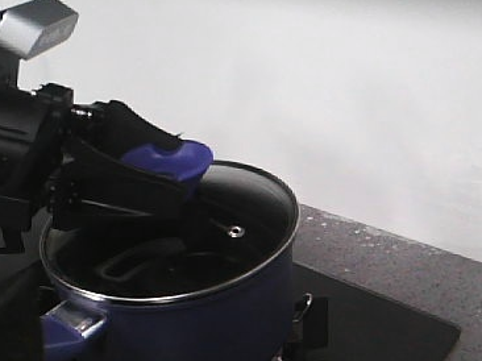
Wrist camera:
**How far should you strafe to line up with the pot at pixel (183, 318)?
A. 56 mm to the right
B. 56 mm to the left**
B. 56 mm to the left

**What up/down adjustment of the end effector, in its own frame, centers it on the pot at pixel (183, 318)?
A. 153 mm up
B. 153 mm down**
B. 153 mm down

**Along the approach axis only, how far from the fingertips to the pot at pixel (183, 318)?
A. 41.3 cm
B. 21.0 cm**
B. 21.0 cm

